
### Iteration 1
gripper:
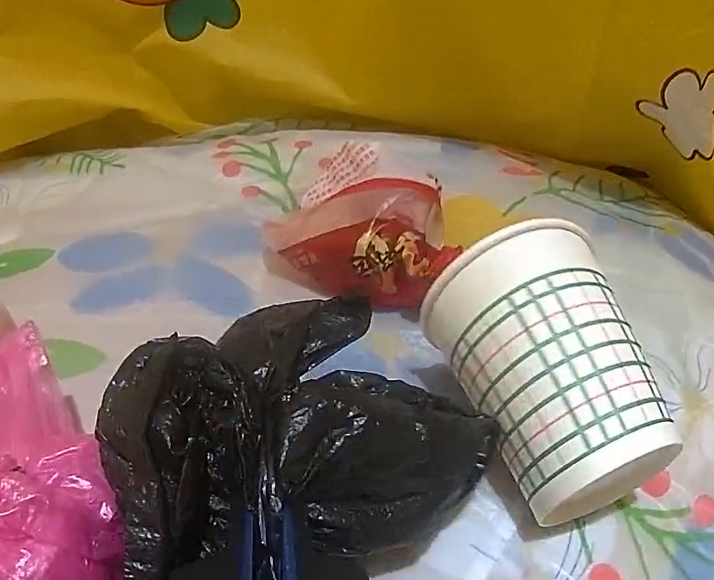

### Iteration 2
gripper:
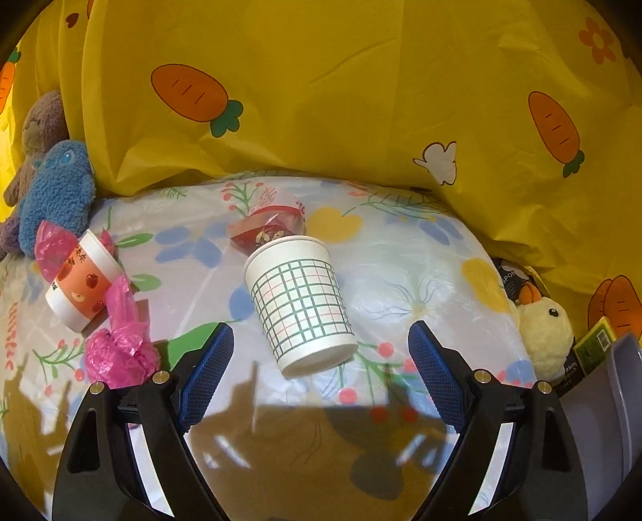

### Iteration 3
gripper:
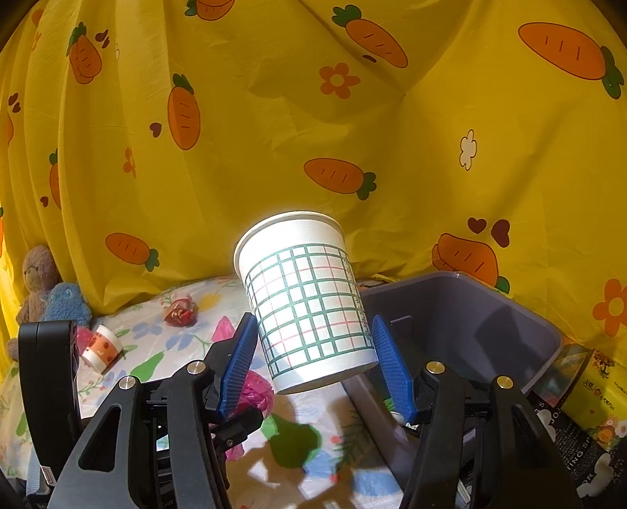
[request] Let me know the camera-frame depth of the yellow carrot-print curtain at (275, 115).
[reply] It's 49.3 cm away.
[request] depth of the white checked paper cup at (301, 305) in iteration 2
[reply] Around 14.1 cm.
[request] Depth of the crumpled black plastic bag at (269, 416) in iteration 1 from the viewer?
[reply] Roughly 11.7 cm.
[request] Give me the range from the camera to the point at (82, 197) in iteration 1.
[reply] The camera is 28.6 cm from the point at (82, 197) in iteration 1.
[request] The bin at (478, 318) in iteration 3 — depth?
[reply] That's 29.8 cm.
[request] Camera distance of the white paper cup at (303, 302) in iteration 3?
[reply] Looks like 10.3 cm.
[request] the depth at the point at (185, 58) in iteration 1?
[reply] Roughly 34.4 cm.
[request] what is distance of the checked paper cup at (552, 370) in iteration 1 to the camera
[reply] It's 14.4 cm away.
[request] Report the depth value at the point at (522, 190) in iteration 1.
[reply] Looks like 30.5 cm.
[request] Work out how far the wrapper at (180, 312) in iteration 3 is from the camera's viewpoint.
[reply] Roughly 43.5 cm.
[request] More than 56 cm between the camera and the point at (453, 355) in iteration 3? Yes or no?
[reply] no
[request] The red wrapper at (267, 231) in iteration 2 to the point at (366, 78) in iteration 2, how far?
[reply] Around 17.5 cm.
